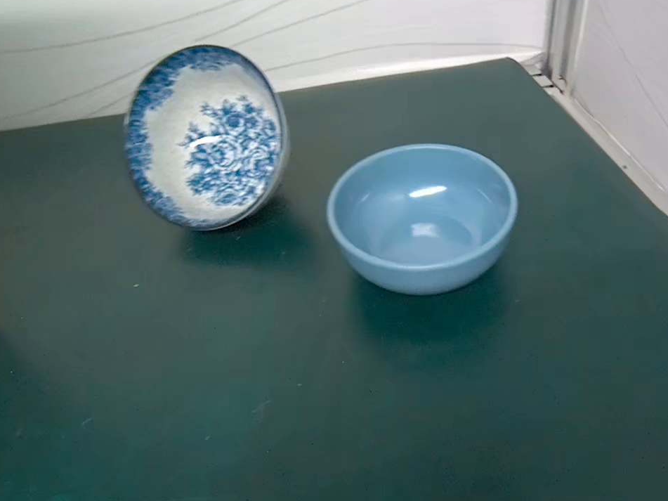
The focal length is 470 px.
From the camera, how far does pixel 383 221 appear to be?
340 mm

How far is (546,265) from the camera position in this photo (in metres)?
0.310

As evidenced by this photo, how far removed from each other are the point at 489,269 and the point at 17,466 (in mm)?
277

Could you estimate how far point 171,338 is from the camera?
12.20 inches

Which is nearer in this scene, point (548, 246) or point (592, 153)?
point (548, 246)

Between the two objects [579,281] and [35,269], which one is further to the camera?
[35,269]

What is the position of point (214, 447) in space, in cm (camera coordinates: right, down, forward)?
(-5.7, 9.3, 25.2)

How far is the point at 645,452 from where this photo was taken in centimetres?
20.9

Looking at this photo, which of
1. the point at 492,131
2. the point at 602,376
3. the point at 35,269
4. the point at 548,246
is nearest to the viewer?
the point at 602,376

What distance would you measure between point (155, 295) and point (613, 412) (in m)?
0.290

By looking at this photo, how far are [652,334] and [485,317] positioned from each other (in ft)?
0.344

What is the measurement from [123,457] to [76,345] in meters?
0.088

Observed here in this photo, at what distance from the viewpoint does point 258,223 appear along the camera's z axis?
0.382 metres

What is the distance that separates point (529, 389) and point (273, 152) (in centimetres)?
24.3

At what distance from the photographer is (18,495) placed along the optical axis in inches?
9.95

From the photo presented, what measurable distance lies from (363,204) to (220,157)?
0.409ft

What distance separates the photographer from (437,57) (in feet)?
1.751

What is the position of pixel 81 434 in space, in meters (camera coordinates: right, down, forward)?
(-0.125, 0.089, 0.272)

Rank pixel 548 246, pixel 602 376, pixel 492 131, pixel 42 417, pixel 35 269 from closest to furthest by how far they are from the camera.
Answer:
pixel 602 376 < pixel 42 417 < pixel 548 246 < pixel 35 269 < pixel 492 131

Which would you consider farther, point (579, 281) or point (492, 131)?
point (492, 131)

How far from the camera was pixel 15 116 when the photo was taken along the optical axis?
0.558m

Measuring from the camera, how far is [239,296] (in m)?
0.328

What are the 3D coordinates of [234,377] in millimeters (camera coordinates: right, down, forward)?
(-53, 68, 281)
